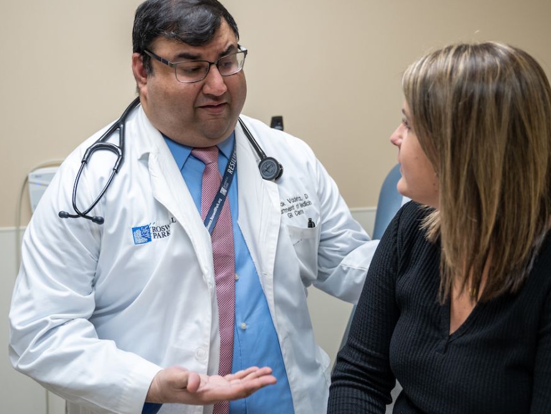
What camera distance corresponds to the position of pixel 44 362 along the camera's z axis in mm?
1273

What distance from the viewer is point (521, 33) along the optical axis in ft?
7.74

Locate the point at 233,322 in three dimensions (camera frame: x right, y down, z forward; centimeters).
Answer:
(-9, 25, 139)

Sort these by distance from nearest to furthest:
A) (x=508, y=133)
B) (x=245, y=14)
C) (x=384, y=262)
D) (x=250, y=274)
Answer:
(x=508, y=133), (x=384, y=262), (x=250, y=274), (x=245, y=14)

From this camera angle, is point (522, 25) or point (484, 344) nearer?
point (484, 344)

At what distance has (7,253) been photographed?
6.90ft

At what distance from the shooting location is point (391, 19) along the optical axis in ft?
7.46

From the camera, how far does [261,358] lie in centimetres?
141

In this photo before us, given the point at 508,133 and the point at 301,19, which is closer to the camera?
the point at 508,133

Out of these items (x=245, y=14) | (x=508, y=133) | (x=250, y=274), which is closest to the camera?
(x=508, y=133)

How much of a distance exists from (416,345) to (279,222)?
527 mm

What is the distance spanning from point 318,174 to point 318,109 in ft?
2.14

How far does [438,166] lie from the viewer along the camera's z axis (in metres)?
0.99

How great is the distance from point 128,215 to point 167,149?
180 mm

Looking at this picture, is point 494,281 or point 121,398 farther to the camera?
point 121,398

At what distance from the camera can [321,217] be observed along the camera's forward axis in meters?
1.62

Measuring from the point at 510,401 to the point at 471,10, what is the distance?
177 cm

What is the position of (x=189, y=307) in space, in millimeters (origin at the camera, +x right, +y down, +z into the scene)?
(-182, 213, 1356)

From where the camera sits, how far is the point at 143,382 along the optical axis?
125 centimetres

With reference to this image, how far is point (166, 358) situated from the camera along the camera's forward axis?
1347 mm

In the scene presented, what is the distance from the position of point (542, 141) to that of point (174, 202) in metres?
0.77

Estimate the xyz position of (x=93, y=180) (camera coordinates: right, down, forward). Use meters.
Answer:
(-0.39, -0.06, 1.37)

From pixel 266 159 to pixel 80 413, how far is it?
0.71 meters
